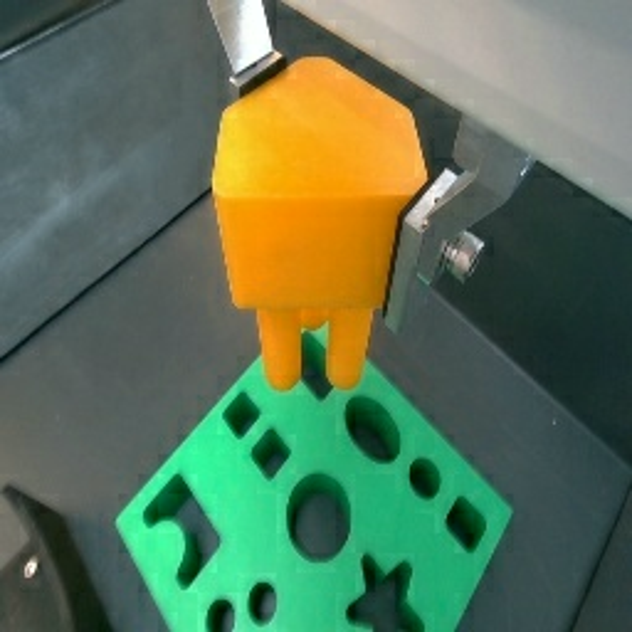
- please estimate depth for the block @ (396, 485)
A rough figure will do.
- The scene depth at the block @ (396, 485) is 0.32 m.
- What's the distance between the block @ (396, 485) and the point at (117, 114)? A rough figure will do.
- Between the block @ (396, 485) and the point at (117, 114), the distance is 0.44 m.
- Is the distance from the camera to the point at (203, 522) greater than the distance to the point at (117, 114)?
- no
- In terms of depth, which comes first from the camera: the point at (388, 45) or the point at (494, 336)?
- Checking the point at (388, 45) against the point at (494, 336), the one with less depth is the point at (388, 45).
